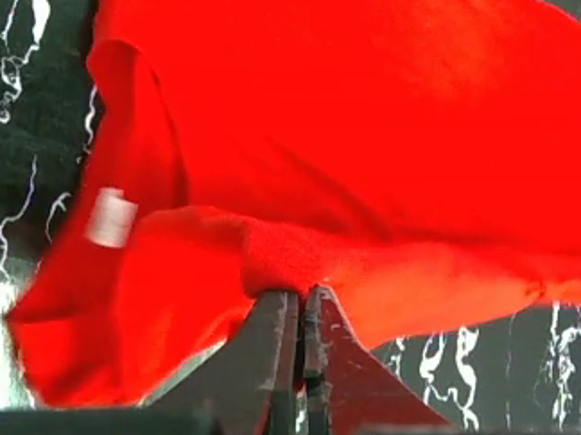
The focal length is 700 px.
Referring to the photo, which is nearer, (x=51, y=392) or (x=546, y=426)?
(x=51, y=392)

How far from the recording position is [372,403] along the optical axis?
84 mm

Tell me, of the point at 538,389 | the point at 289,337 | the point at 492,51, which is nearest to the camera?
the point at 289,337

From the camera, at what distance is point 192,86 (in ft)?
1.23

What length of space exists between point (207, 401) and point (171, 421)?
51mm

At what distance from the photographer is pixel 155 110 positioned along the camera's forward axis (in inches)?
14.09

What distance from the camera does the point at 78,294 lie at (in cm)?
36.0

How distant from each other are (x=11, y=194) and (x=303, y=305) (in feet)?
0.90

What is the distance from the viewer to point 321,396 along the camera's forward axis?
0.288 ft

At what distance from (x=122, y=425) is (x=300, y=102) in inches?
14.86

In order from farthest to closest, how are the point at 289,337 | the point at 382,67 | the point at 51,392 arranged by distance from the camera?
the point at 382,67 > the point at 51,392 > the point at 289,337

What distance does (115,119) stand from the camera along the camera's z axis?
37.6 cm

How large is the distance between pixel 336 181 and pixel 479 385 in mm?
277

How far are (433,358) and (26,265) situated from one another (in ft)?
1.03

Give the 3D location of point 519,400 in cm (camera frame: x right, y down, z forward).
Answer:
(19.9, 15.9, 60.1)

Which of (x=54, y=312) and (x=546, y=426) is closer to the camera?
(x=54, y=312)

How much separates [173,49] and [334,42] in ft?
0.35

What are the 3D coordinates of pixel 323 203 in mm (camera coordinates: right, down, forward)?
(18, -8, 378)

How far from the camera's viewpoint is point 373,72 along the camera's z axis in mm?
439

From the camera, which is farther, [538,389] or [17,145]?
[538,389]

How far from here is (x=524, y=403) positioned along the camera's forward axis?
0.60 metres

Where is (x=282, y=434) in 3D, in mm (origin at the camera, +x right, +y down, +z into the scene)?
(-1, 24, 77)

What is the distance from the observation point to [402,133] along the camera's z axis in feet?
1.41
